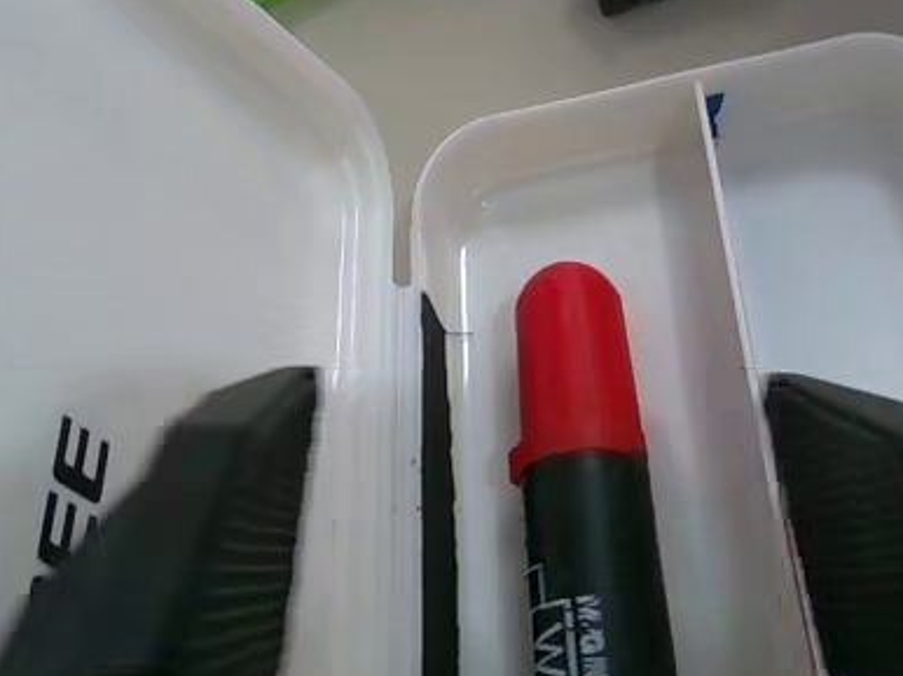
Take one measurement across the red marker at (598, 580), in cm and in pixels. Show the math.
Physical size ≈ 1.8 cm
Edge pixels: (529, 586), (660, 575)
Size in pixels = √((660 − 529)² + (586 − 575)²) = 131 px
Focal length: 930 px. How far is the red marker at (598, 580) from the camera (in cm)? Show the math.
Distance from the camera = focal length × physical size ÷ size in pixels = 930 × 1.8 ÷ 131 = 12.8 cm
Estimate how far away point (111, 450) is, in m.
0.097
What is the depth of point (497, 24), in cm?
20.6
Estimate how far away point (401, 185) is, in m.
0.189
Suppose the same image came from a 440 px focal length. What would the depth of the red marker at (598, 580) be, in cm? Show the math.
Distance from the camera = focal length × physical size ÷ size in pixels = 440 × 1.8 ÷ 131 = 6.0 cm
